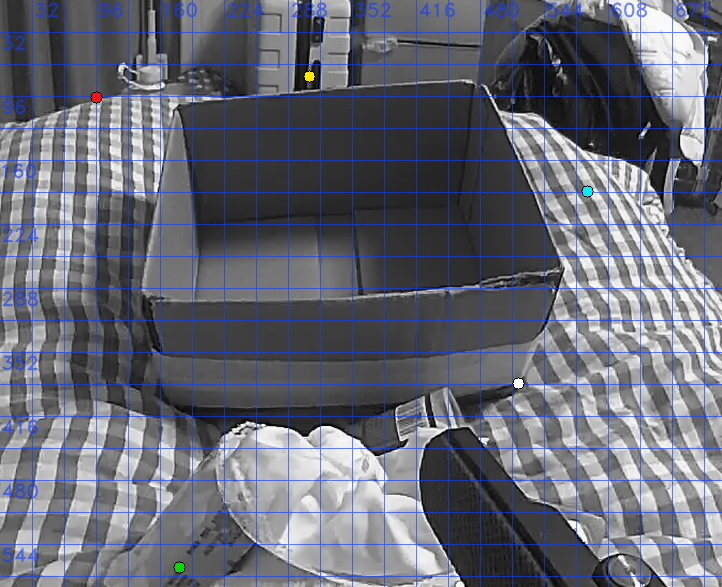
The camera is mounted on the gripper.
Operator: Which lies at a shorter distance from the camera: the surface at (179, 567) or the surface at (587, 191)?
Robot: The surface at (179, 567)
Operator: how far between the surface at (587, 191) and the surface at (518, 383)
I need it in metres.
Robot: 0.192 m
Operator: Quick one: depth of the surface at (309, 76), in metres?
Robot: 1.826 m
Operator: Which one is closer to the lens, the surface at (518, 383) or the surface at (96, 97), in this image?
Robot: The surface at (518, 383)
